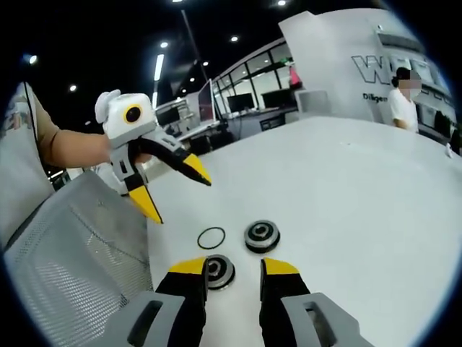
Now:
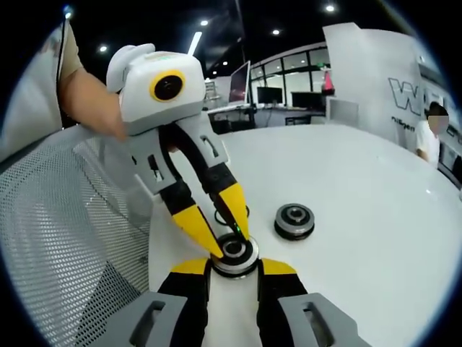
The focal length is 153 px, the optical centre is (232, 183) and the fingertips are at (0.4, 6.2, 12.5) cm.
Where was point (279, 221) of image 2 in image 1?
[247, 240]
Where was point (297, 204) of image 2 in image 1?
[262, 221]
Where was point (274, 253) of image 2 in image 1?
[249, 265]
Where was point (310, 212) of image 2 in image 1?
[274, 225]
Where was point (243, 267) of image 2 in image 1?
[222, 280]
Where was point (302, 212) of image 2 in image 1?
[265, 228]
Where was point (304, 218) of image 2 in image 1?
[269, 232]
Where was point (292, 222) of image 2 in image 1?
[258, 238]
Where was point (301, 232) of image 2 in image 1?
[269, 244]
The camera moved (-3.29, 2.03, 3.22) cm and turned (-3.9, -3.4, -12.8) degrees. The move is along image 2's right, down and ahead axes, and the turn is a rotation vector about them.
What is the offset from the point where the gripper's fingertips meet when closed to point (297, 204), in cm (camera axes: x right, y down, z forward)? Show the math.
Same point in image 1: (262, 221)
Lens distortion: too large to triangulate
Depth ≈ 16.1 cm
Right of the camera ≈ 7.3 cm
Down from the camera ≈ 2.5 cm
From the fingertips = (right, down, depth) − fingertips = (7.3, 2.5, 16.1) − (0.4, 6.2, 12.5) = (6.9, -3.7, 3.6) cm
Is that point where the fingertips would close? no
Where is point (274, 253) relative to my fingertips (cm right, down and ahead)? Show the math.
Same point in image 1: (249, 265)
Lens distortion: too large to triangulate
Depth ≈ 13.1 cm
Right of the camera ≈ 4.0 cm
Down from the camera ≈ 6.7 cm
From the fingertips = (right, down, depth) − fingertips = (4.0, 6.7, 13.1) − (0.4, 6.2, 12.5) = (3.6, 0.5, 0.6) cm
Is that point where the fingertips would close? maybe
